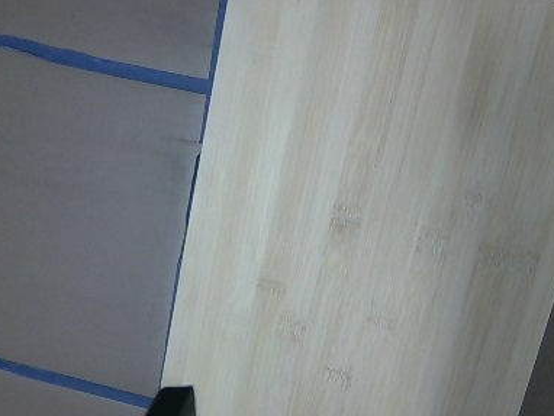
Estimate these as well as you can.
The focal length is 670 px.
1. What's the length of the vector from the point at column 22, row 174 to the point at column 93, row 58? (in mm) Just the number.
98
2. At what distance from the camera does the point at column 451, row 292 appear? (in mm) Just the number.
429
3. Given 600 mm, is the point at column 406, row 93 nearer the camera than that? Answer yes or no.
yes
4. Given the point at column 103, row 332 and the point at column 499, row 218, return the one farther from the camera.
point at column 103, row 332
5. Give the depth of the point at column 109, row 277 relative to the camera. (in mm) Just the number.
490
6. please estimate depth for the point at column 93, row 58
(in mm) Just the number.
451
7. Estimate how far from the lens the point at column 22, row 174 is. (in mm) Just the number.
483
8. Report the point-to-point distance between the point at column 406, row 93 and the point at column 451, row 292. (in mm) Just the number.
131
